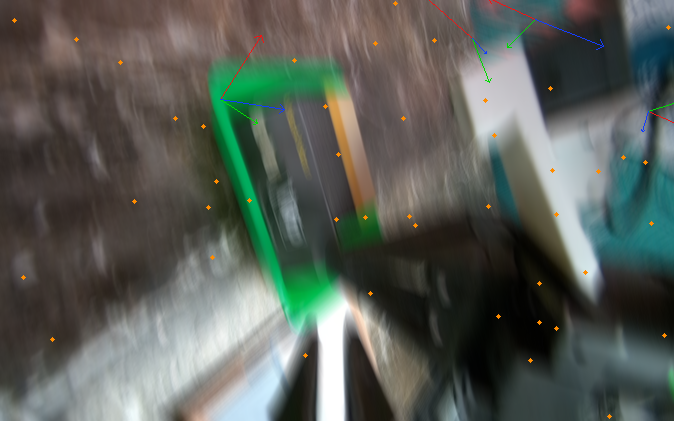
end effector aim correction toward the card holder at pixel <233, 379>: 58 millimetres left, then 67 millimetres down
